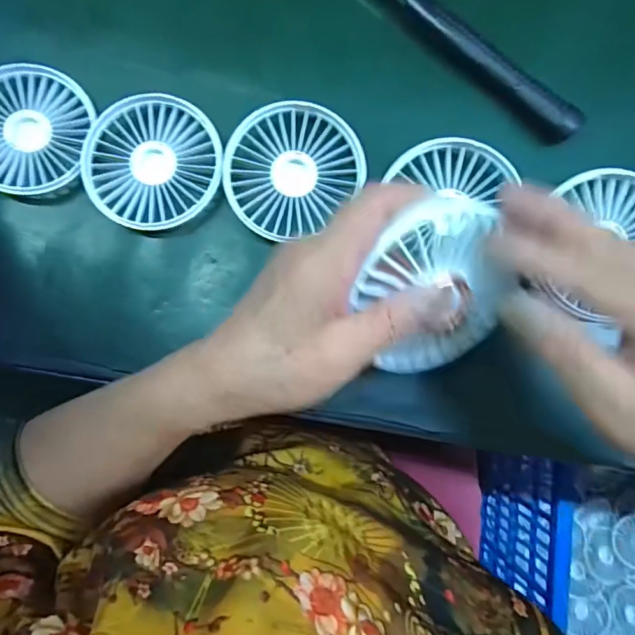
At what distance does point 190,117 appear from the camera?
32.0 cm

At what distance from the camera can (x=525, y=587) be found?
2.473ft

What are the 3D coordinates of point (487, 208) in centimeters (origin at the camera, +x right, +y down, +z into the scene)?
(7.4, -4.9, 23.1)

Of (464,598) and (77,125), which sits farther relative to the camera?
(77,125)

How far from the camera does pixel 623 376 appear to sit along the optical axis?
208mm

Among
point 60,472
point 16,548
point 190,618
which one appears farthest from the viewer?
point 60,472

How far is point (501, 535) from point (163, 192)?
2.494ft

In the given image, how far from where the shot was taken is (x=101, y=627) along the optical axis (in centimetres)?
16.5

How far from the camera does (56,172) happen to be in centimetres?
31.4

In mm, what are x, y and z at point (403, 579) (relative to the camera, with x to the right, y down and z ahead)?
(40, 127, 251)

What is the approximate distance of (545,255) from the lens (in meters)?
0.210

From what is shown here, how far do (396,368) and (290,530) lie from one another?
9.4 centimetres

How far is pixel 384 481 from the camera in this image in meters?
0.369

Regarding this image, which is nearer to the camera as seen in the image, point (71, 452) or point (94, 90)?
point (71, 452)

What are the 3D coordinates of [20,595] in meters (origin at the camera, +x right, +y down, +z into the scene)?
(-0.122, 0.114, 0.195)

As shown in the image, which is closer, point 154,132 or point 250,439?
point 154,132

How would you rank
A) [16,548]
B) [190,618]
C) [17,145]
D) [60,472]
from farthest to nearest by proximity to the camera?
[17,145]
[60,472]
[16,548]
[190,618]

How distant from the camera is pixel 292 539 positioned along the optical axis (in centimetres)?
22.5

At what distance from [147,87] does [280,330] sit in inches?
9.15

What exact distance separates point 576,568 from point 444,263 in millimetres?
889

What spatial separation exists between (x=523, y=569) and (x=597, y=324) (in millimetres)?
686

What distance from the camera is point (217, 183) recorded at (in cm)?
31.1
